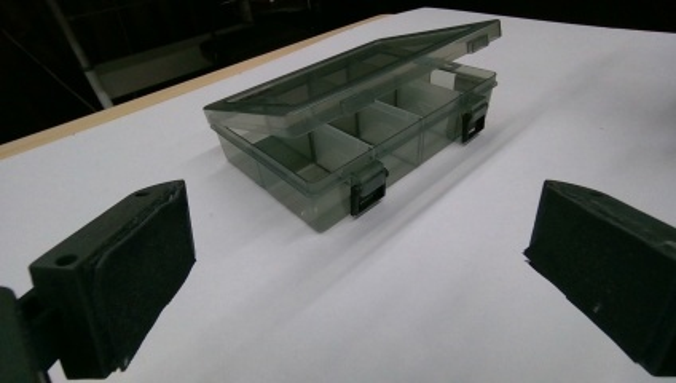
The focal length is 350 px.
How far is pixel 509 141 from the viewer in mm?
278

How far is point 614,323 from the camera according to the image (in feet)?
0.230

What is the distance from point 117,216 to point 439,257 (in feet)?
0.538

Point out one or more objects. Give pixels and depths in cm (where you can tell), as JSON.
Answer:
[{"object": "latches", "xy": [367, 192], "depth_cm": 21.1}, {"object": "box", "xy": [359, 120]}]

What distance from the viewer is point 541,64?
1.285 ft

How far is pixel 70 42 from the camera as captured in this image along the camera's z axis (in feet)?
4.206

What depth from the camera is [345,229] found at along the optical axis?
0.219m

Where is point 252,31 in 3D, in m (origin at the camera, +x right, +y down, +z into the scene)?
(-0.355, -0.668, 1.435)

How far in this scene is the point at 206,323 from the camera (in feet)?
0.578

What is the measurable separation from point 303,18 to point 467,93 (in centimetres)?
151.9

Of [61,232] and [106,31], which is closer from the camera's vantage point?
[61,232]

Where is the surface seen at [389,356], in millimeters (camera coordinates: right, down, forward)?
(23, 74, 155)

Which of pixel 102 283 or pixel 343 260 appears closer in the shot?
pixel 102 283

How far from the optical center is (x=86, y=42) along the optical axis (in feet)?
4.931

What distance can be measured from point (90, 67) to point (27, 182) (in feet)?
4.505

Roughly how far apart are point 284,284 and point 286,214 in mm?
57

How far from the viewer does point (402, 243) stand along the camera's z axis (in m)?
0.206

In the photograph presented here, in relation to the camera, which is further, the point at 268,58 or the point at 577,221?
the point at 268,58
